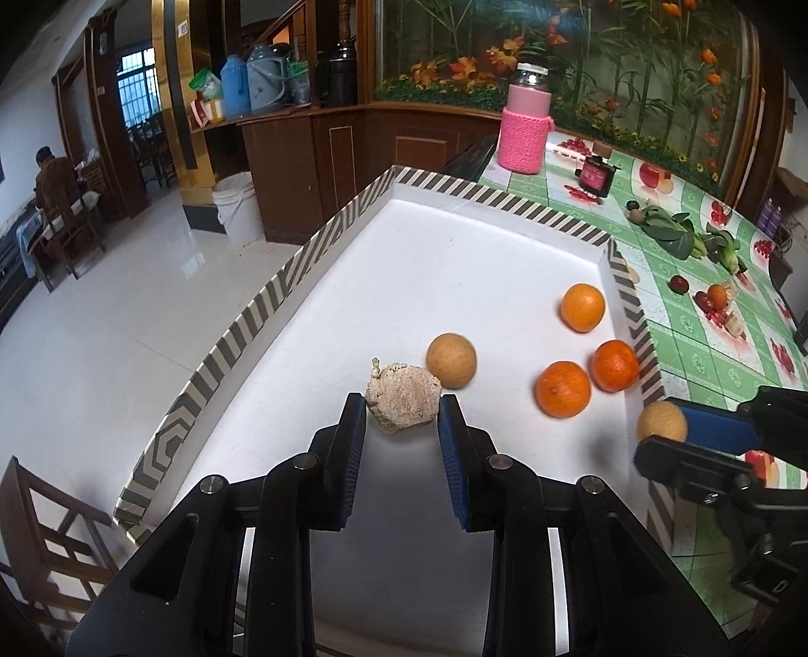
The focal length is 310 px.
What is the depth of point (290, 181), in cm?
129.9
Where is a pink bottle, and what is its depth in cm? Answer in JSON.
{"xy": [525, 126], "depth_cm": 36.6}
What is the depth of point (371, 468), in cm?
13.0
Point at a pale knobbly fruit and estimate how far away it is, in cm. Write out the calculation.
Location: (402, 395)
Endpoints: (396, 432), (408, 365)
Size in the image = √((408 − 396)² + (432 − 365)²) = 68 px
Real size ≈ 2.7 cm
Distance from the camera = focal length × real size / size in the image = 310 × 2.7 / 68 = 12.3 cm
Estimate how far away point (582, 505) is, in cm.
5.8
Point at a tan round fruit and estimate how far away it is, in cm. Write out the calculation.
Location: (450, 354)
Endpoints: (434, 339), (470, 380)
Size in the image = √((470 − 434)² + (380 − 339)²) = 55 px
Real size ≈ 2.7 cm
Distance from the camera = focal length × real size / size in the image = 310 × 2.7 / 55 = 15.2 cm
